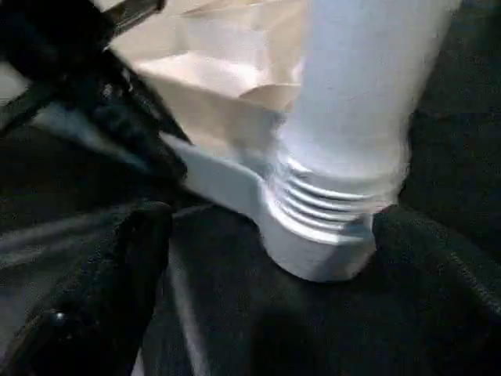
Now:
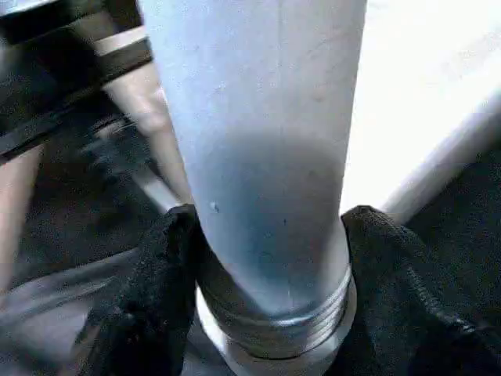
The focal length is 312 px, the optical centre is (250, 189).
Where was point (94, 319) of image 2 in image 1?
on the gripper
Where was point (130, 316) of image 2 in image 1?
on the gripper
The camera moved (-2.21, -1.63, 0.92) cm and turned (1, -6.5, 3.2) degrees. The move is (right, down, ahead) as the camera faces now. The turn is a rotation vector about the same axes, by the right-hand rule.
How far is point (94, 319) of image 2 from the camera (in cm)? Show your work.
Same point in image 1: it moves with the camera, so can't triangulate
Depth ≈ 6.2 cm
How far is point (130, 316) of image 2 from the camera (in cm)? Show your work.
Same point in image 1: it moves with the camera, so can't triangulate
Depth ≈ 6.1 cm
